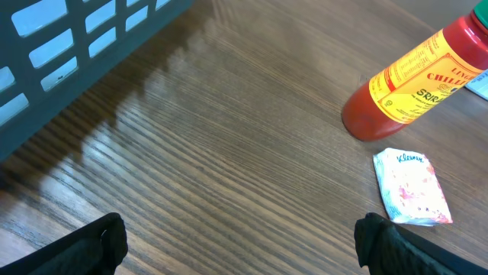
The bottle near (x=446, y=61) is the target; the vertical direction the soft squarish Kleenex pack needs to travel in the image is up.
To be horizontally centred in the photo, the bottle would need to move left.
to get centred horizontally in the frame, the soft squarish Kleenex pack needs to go left.
